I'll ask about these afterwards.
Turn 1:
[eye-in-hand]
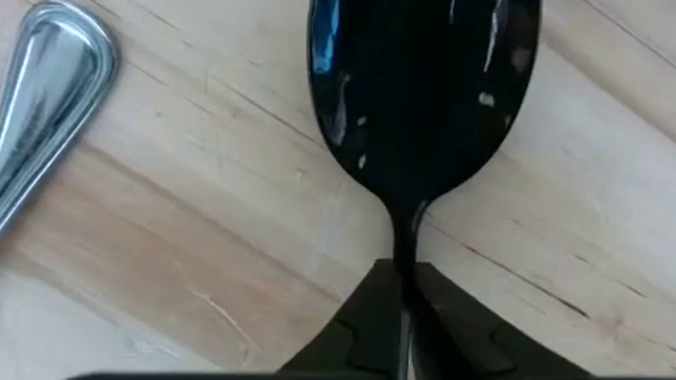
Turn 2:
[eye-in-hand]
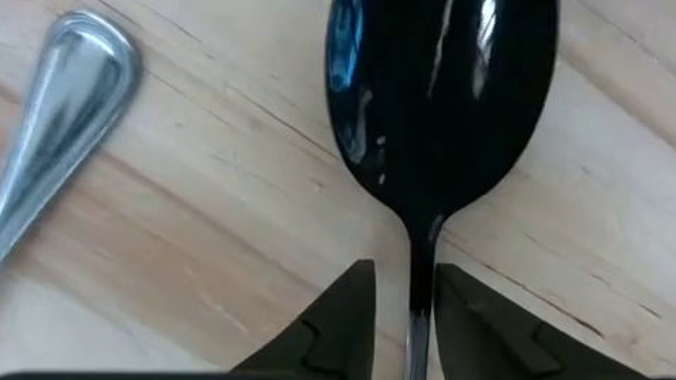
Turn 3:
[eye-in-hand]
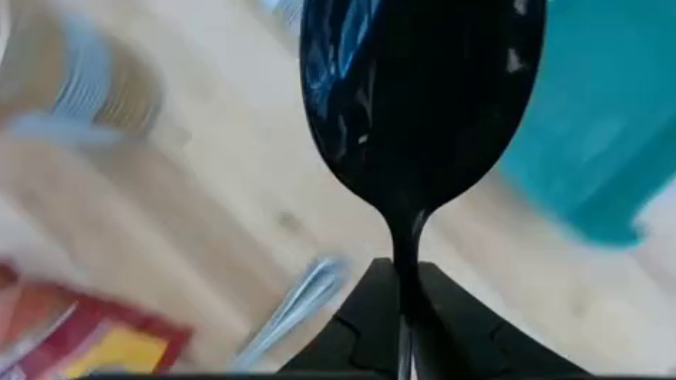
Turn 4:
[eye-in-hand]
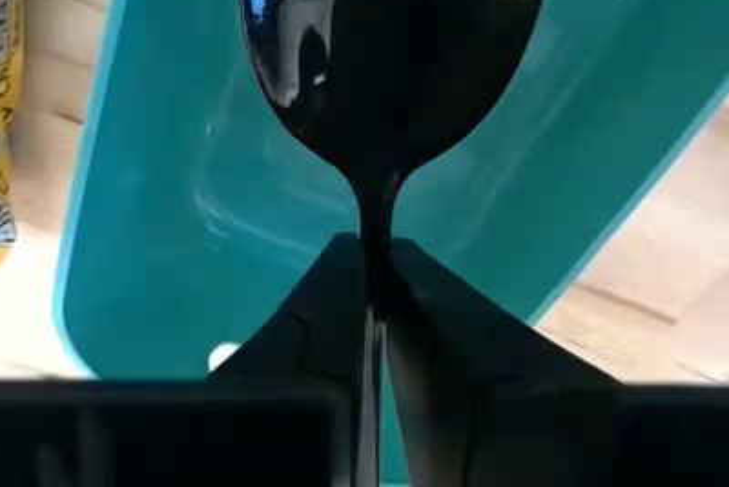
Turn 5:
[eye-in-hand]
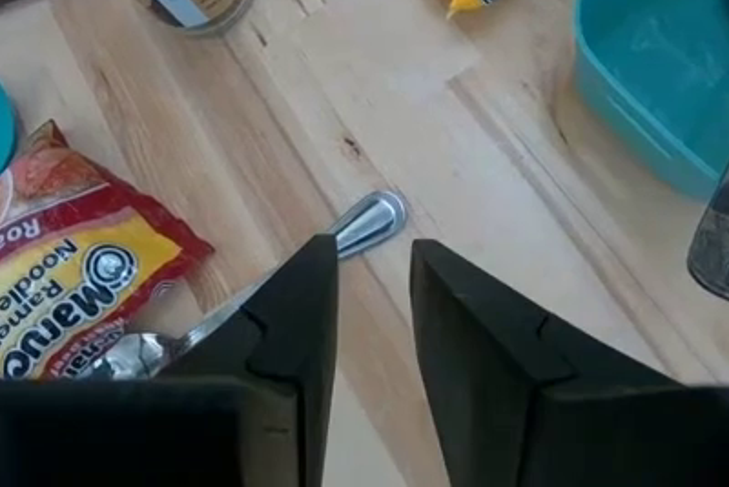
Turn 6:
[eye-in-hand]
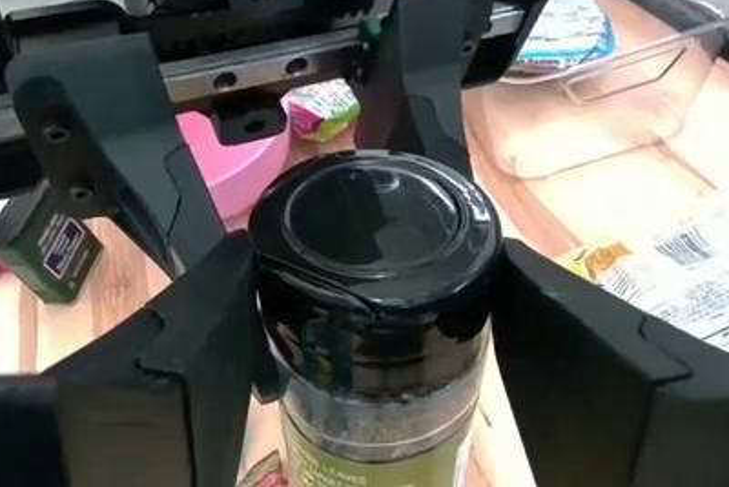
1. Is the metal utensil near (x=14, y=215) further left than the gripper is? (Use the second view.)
Yep.
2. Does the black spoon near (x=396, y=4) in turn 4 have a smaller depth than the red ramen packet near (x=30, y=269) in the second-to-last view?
Yep.
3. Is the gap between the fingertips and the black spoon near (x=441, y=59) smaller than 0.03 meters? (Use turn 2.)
Nope.
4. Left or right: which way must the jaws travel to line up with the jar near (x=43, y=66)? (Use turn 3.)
Left.
